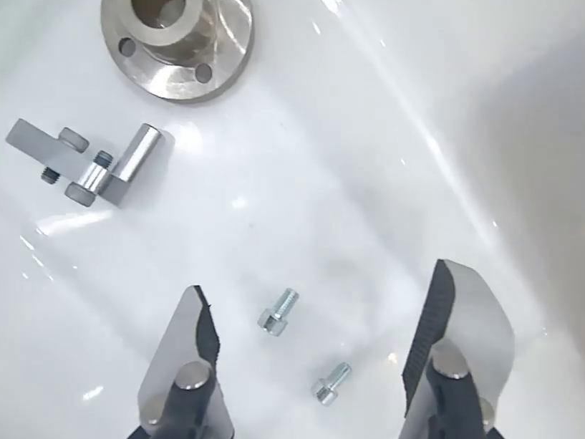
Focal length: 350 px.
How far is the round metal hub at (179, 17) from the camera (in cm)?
13.9
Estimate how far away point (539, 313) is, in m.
0.177
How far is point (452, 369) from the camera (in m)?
0.083
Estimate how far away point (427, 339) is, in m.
0.098
